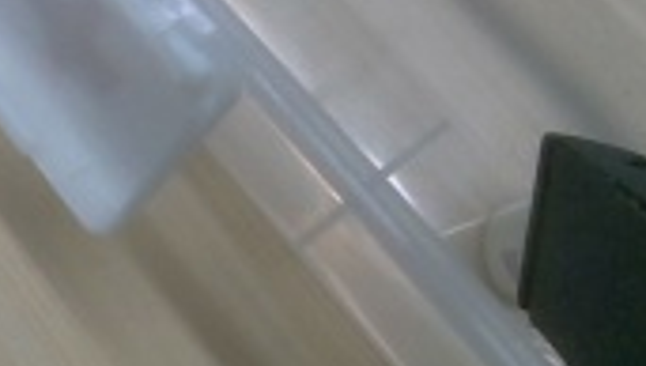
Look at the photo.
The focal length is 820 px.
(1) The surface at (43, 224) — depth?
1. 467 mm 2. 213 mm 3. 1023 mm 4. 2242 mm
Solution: 2. 213 mm
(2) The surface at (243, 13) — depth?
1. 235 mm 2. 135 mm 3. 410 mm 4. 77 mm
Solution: 1. 235 mm
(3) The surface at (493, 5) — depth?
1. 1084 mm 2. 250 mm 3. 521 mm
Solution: 2. 250 mm
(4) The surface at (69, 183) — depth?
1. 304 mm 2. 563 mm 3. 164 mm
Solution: 3. 164 mm
